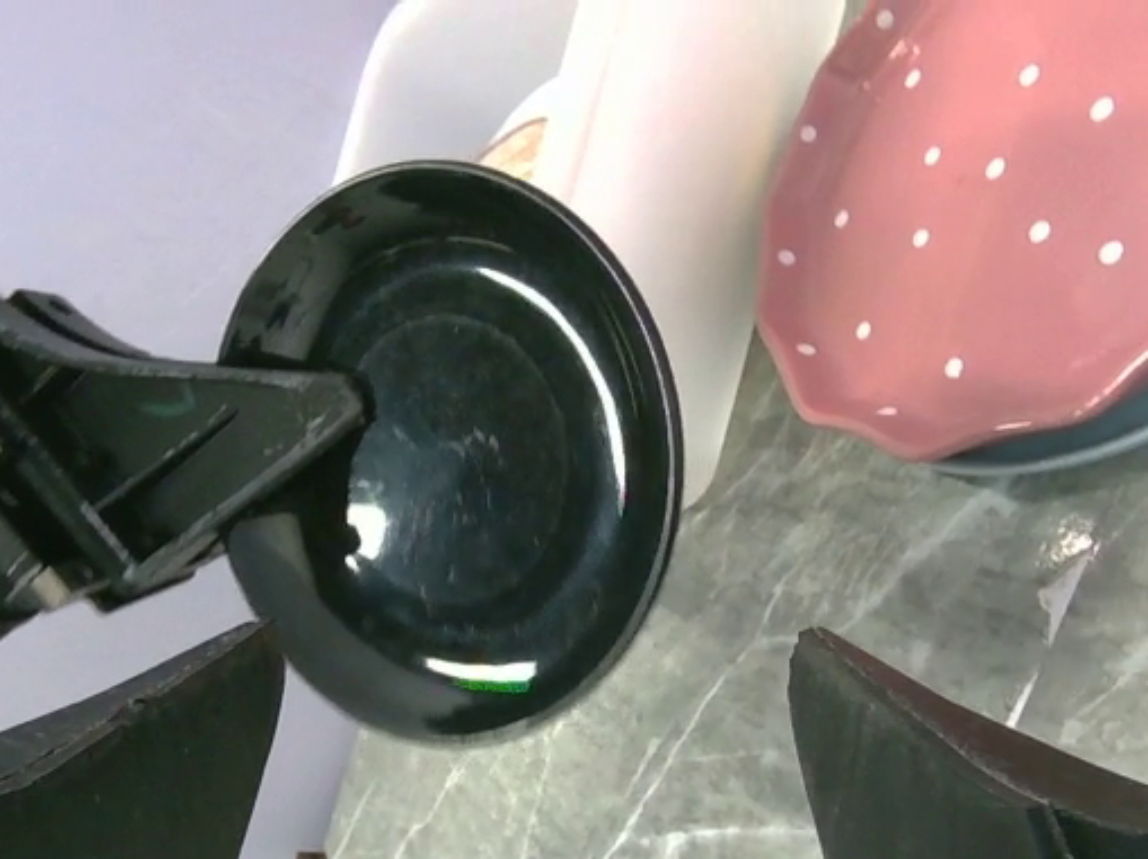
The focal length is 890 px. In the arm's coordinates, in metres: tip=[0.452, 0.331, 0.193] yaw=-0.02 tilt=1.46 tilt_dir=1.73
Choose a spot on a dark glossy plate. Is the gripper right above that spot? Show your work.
Dark glossy plate: at (456, 569)
Going straight down, the gripper lands at: (1113, 770)
Gap right in the picture ~ -0.078 m
Gap up in the picture ~ 0.050 m
Picture right, in the arm's axes = (cos(yaw), sin(yaw)) = (cos(-0.02), sin(-0.02)) = (1.000, -0.020)
Picture up, in the arm's axes = (-sin(yaw), cos(yaw)) = (0.020, 1.000)
Move = gap right * picture right + gap up * picture up = -0.078 * (1.000, -0.020) + 0.050 * (0.020, 1.000) = (-0.077, 0.052) m
Goal = tip + move = (0.452, 0.331) + (-0.077, 0.052) = (0.375, 0.383) m
Distance to move = sqrt((-0.077)**2 + 0.052**2) = 0.093 m
Lined up (within 0.02 m)? 0.093 >= 0.02, so no
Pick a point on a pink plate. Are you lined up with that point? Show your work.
Pink plate: at (1018, 201)
Going straight down, the gripper lands at: (1113, 770)
Gap right in the picture ~ 0.033 m (as if seen from straight overhead; perspective puts the point's pixel left of the landing spot)
Gap up in the picture ~ 0.162 m
Picture right, in the arm's axes = (cos(yaw), sin(yaw)) = (cos(-0.02), sin(-0.02)) = (1.000, -0.020)
Picture up, in the arm's axes = (-sin(yaw), cos(yaw)) = (0.020, 1.000)
Move = gap right * picture right + gap up * picture up = 0.033 * (1.000, -0.020) + 0.162 * (0.020, 1.000) = (0.036, 0.161) m
Goal = tip + move = (0.452, 0.331) + (0.036, 0.161) = (0.488, 0.492) m
Distance to move = sqrt(0.036**2 + 0.161**2) = 0.165 m
Lined up (within 0.02 m)? 0.165 >= 0.02, so no
